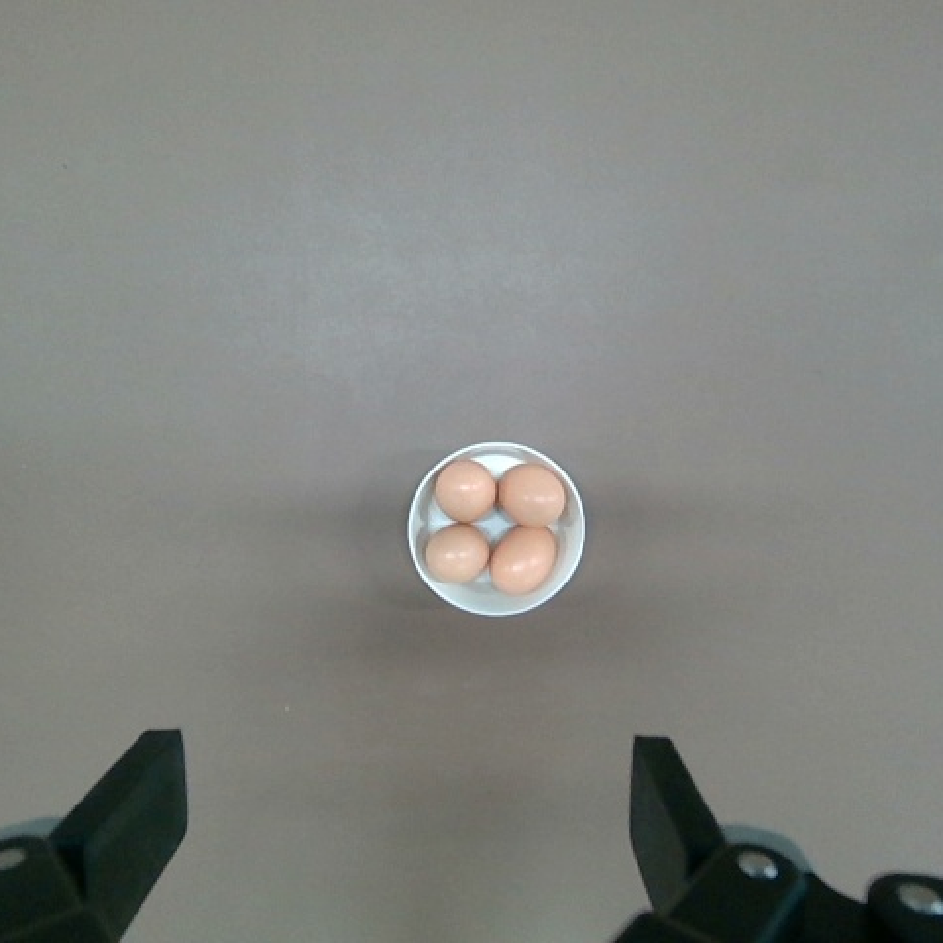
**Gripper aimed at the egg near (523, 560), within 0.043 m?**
Nope

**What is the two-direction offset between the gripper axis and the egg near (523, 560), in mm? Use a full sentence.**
The sideways and vertical offset from the gripper's axis to the egg near (523, 560) is 54 mm to the right and 40 mm down.

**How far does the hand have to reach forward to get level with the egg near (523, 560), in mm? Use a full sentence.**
The remaining forward travel before the fingers are even with the egg near (523, 560) is 351 mm.

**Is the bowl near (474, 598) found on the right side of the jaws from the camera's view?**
Yep

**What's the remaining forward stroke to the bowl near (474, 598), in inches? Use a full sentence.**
Looking down the gripper's axis, the fingertips are behind the bowl near (474, 598) by 14.2 in.

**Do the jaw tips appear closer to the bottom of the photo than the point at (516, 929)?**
Nope.

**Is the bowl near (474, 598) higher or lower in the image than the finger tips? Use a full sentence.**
In the image, the bowl near (474, 598) appears higher than the finger tips.

